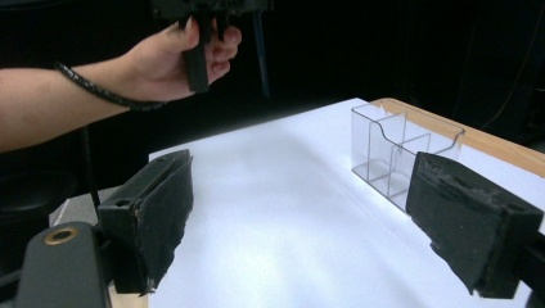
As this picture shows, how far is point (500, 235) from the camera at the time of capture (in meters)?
0.062

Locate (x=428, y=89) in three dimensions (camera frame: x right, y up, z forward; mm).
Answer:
(895, 374, 1577)

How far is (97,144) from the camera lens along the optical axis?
131.6 cm

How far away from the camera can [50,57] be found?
3.425ft

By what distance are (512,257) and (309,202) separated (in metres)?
0.322

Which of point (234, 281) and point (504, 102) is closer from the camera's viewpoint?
point (234, 281)

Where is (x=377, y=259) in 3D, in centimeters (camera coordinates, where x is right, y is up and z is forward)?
(11.1, -11.0, 29.1)

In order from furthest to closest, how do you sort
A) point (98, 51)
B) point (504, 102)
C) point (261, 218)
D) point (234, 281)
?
point (504, 102) > point (98, 51) > point (261, 218) > point (234, 281)

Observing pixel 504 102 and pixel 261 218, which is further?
pixel 504 102

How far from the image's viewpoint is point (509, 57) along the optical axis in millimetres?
1244

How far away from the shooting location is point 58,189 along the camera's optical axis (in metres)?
0.394

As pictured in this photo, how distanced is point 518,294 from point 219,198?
345mm

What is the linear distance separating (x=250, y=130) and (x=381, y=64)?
121.4cm

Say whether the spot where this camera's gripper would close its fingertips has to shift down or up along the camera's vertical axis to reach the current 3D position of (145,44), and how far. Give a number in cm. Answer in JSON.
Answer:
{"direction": "up", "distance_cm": 12.7}

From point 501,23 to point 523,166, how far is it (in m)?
1.188

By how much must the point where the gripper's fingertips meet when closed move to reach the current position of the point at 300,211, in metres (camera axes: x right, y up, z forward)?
(0.029, -0.067, 0.258)

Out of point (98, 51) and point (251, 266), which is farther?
point (98, 51)

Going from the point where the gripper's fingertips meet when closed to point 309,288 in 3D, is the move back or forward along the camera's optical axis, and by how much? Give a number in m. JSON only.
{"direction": "forward", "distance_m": 0.161}

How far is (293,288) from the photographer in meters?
0.275

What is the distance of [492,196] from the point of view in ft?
0.219

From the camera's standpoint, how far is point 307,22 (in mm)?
1286

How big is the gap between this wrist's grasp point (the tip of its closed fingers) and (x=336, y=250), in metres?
0.227

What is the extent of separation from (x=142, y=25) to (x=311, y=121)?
871 millimetres

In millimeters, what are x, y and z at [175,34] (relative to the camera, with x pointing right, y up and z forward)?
(-97, 122, 280)

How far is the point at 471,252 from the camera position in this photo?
7.0cm

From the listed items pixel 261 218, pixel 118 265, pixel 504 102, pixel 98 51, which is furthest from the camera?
pixel 504 102

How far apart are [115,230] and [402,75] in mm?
1811
